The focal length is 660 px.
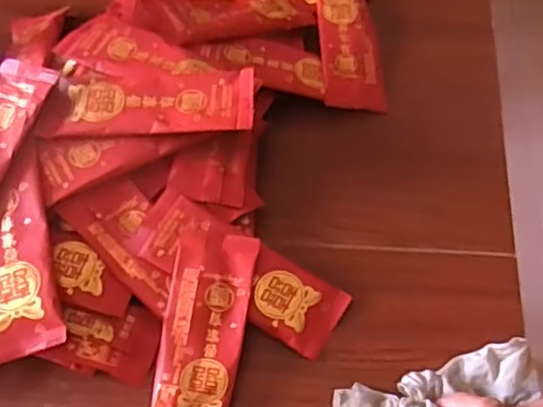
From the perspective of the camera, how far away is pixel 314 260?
1.408ft

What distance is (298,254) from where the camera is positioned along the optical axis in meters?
0.43

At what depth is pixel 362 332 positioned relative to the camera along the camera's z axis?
0.40 meters

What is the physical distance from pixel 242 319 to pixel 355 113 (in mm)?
192

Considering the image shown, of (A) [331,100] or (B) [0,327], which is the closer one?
(B) [0,327]

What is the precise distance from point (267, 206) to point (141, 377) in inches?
5.50

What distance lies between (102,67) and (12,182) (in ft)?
0.33

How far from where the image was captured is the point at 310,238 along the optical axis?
0.44 meters

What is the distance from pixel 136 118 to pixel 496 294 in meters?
0.26

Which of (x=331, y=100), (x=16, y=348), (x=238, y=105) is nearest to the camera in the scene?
(x=16, y=348)

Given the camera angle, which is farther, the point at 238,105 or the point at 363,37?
the point at 363,37

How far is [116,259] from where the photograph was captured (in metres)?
0.41

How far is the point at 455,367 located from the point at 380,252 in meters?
0.09

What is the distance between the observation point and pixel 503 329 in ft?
1.29

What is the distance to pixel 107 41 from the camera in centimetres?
47.6

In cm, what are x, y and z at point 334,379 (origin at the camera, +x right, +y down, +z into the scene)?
(3.8, 10.6, 38.8)

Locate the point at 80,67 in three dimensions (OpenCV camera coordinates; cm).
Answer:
(-12.8, -9.1, 46.5)

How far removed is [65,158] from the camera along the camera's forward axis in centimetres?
43.0

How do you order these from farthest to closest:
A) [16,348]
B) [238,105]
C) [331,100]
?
[331,100] → [238,105] → [16,348]

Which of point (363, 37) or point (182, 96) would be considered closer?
point (182, 96)

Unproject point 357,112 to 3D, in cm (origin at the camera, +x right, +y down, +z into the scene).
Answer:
(6.5, -6.8, 50.0)

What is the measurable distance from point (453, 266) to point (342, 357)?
3.89 inches

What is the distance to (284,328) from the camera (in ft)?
1.31
